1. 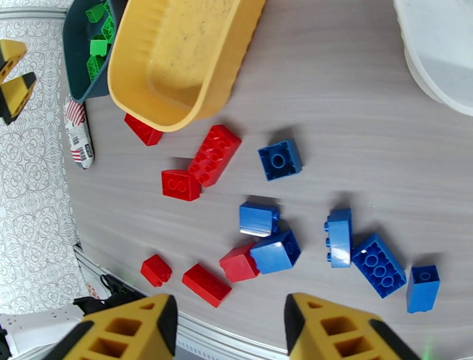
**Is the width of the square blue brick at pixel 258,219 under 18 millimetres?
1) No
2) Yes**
1)

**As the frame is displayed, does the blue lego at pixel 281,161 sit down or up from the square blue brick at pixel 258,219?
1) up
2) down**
1)

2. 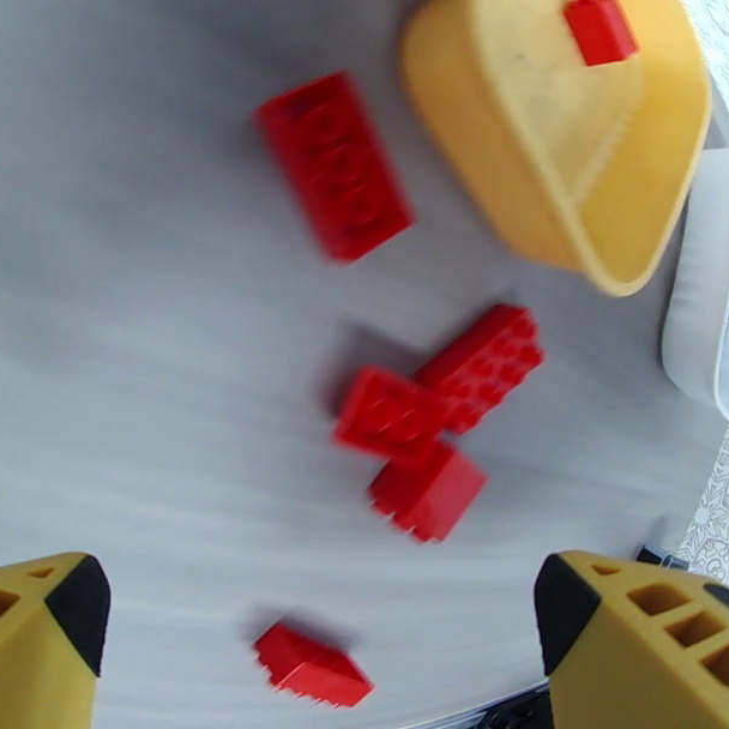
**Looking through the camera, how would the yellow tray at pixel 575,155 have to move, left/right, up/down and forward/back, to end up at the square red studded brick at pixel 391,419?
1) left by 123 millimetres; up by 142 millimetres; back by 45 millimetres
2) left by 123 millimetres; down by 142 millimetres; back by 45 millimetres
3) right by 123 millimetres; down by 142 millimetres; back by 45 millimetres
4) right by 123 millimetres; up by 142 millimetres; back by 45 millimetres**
2)

